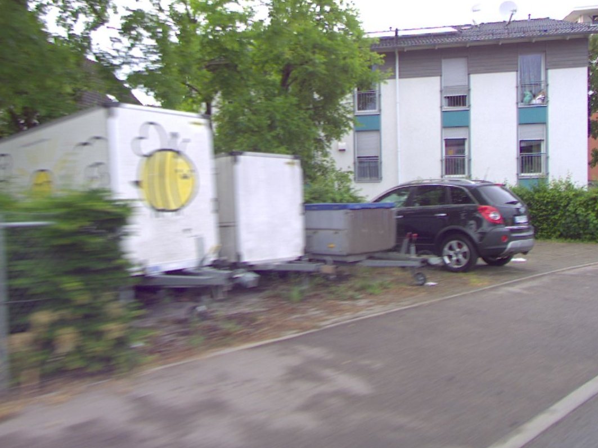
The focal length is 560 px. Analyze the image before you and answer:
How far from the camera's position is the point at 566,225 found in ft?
62.3

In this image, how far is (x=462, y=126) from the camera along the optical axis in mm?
24363

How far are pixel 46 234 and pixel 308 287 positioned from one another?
4498 mm

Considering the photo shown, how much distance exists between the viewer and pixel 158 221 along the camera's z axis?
6497 mm

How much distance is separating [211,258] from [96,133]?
207 cm

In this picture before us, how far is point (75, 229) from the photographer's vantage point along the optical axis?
13.6 feet

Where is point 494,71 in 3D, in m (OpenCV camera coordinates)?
(8.05, -6.14, 23.91)

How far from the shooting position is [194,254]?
685 cm

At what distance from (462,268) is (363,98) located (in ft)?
62.5

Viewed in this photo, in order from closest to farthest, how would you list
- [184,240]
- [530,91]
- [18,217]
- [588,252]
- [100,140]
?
[18,217] < [100,140] < [184,240] < [588,252] < [530,91]

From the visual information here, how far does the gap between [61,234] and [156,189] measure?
252 cm

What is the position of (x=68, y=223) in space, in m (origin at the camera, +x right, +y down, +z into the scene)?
(-1.72, 0.00, 4.02)

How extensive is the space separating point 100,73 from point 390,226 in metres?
5.98

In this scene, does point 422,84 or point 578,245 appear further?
point 422,84

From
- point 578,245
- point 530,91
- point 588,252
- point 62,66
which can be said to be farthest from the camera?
point 530,91

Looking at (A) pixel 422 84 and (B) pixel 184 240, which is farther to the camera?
(A) pixel 422 84

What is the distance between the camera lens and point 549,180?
774 inches

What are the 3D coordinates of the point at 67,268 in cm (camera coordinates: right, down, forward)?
(-174, 32, 406)

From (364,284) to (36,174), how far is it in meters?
4.92

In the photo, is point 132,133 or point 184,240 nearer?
point 132,133

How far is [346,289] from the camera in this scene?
8.39 metres

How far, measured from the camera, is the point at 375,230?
31.2 feet

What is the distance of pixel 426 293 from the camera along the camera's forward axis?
824cm
